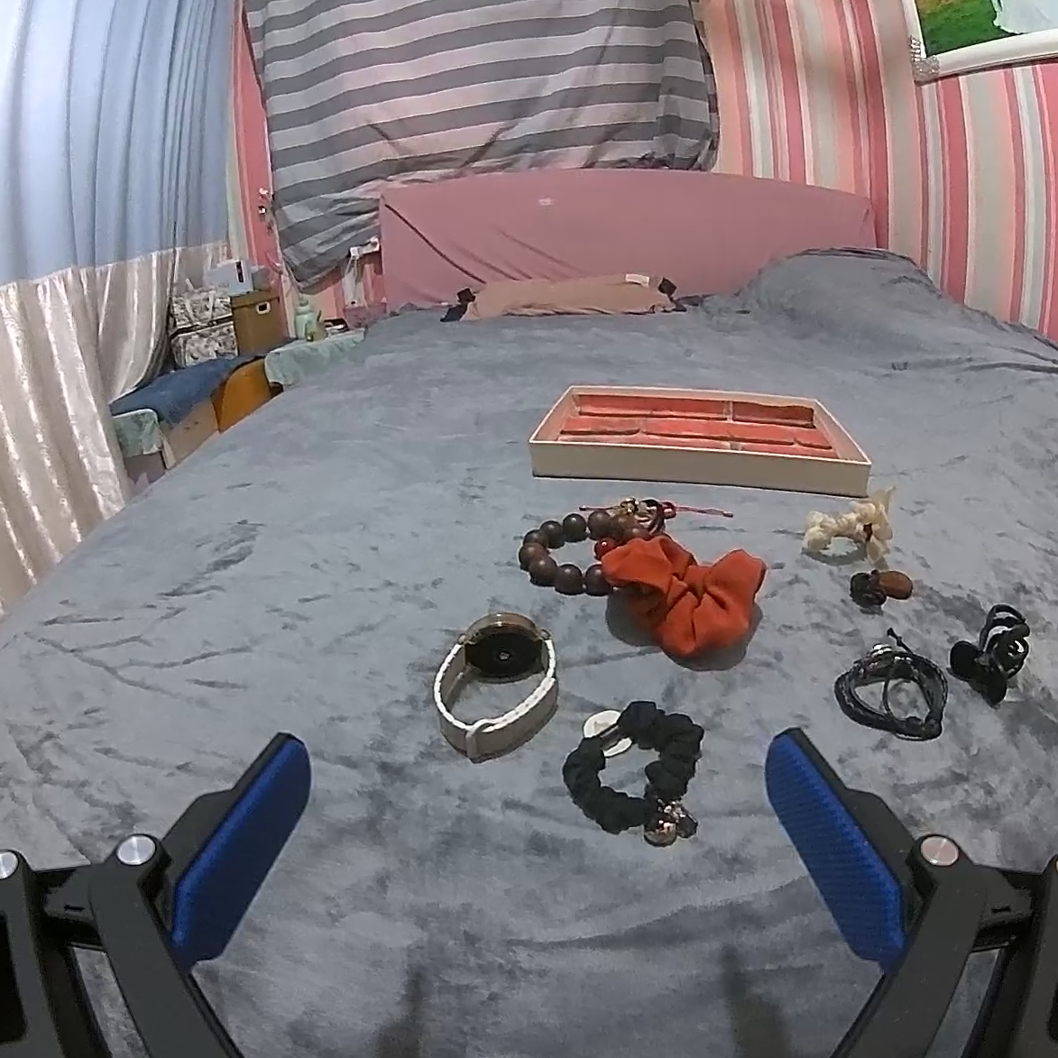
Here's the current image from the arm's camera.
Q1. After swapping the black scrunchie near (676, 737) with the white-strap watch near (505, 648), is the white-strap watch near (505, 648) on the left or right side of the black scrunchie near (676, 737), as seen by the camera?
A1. right

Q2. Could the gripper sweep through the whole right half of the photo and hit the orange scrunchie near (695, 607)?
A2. yes

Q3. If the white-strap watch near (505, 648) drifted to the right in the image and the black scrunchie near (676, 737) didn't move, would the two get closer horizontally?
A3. yes

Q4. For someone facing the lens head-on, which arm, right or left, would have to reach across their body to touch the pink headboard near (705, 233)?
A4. right

